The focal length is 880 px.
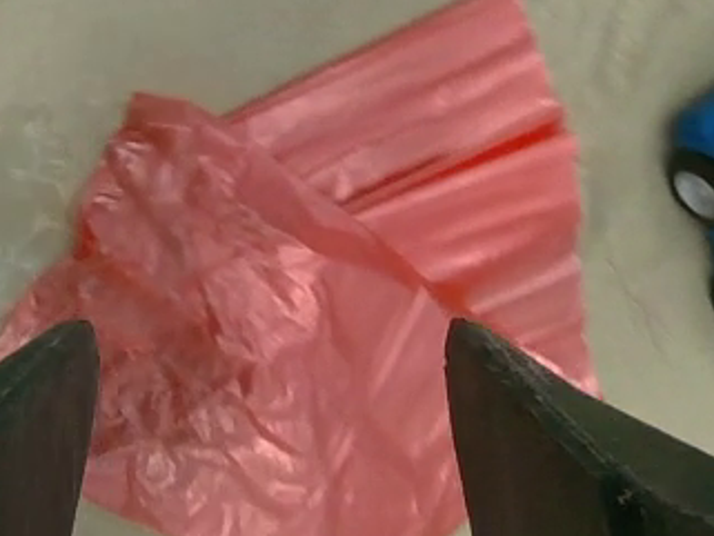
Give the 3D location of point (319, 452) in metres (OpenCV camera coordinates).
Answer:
(-0.010, 0.049, 0.233)

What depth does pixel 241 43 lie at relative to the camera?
0.712 ft

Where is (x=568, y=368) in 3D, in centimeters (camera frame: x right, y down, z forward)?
(6.6, 3.1, 28.4)

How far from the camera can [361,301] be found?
9.08 inches

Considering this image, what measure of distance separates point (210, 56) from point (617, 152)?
0.132 meters

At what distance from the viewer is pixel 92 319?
20.8cm

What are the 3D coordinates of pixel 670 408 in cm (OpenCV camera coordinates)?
(10.6, 4.8, 31.0)

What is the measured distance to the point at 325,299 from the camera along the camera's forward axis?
0.225 metres

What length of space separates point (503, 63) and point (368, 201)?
56mm

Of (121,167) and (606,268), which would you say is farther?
(606,268)

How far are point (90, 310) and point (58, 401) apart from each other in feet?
0.291

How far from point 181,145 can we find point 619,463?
148 mm

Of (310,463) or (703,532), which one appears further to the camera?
(310,463)

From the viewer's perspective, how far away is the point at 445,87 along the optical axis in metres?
0.243

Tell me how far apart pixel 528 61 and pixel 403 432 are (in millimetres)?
111

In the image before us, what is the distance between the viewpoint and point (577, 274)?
277mm

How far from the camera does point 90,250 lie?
20.8 cm

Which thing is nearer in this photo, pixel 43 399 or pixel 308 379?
pixel 43 399

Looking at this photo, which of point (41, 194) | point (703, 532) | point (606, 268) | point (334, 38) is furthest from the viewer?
point (606, 268)

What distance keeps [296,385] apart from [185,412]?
3.0 centimetres

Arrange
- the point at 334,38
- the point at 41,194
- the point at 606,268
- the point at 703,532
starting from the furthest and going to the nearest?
the point at 606,268 > the point at 334,38 > the point at 41,194 > the point at 703,532

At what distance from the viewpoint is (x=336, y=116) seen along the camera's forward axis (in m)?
0.232

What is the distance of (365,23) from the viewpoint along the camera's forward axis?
0.755 feet
